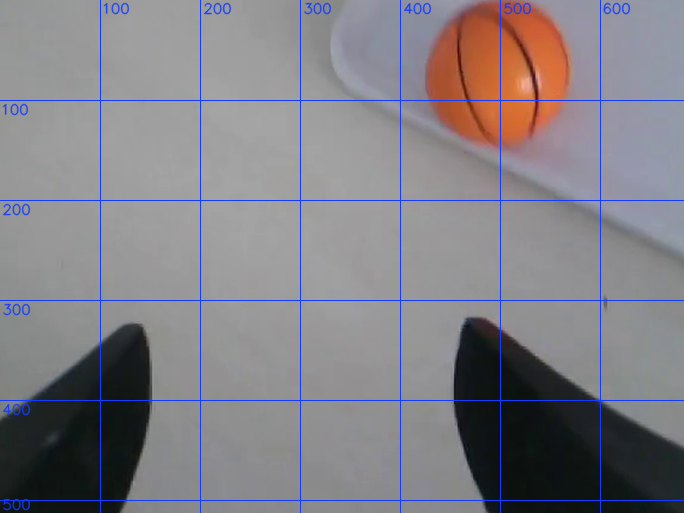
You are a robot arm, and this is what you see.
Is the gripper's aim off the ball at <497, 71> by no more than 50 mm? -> No.
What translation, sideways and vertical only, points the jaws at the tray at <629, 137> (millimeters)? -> Right 146 mm; up 9 mm.
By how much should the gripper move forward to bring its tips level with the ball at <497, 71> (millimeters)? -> 140 mm.
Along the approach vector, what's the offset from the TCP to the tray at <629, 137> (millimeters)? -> 155 mm.
